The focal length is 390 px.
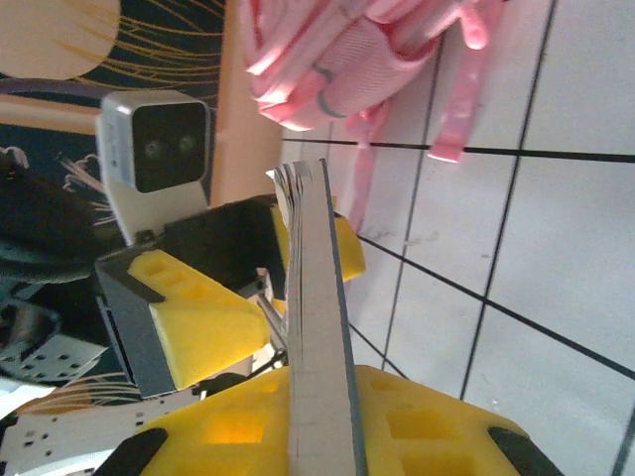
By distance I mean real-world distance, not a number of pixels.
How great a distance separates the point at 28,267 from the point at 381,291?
0.937 feet

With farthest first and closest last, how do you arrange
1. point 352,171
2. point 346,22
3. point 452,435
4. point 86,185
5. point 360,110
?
point 86,185 → point 352,171 → point 360,110 → point 346,22 → point 452,435

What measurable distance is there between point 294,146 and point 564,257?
491 mm

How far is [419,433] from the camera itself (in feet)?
0.233

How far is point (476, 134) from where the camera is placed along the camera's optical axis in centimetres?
28.1

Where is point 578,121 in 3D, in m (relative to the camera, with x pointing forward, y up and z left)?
(0.213, 0.066, -0.144)

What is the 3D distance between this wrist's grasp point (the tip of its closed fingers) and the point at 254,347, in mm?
53

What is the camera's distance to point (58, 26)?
0.594 metres

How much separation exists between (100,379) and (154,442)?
0.719m

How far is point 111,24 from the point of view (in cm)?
61.7

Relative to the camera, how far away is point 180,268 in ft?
0.508

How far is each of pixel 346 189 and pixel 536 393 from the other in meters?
0.296

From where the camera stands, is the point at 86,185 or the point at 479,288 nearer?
the point at 479,288

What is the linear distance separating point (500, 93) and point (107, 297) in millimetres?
263

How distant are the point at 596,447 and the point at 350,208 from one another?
1.016 feet

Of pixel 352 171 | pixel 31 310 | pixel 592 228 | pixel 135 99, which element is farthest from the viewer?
pixel 352 171

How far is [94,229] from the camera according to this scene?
0.231 m

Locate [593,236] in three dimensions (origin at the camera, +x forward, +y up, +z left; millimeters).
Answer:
(204, 3, -145)

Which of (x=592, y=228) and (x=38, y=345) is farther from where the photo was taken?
(x=38, y=345)

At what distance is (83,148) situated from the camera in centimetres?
64.1

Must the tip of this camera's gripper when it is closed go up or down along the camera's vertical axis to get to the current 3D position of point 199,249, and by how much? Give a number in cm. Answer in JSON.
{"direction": "up", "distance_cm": 3.0}

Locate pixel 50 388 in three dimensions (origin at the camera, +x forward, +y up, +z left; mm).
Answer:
(282, -106, 194)

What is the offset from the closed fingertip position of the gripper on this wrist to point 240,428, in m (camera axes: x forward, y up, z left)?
(-0.022, 0.001, 0.016)

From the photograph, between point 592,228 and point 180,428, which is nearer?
point 180,428

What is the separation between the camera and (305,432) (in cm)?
6.0

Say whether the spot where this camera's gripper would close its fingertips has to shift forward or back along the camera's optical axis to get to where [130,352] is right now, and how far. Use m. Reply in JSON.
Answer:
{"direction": "forward", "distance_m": 0.059}

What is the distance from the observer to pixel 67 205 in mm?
224
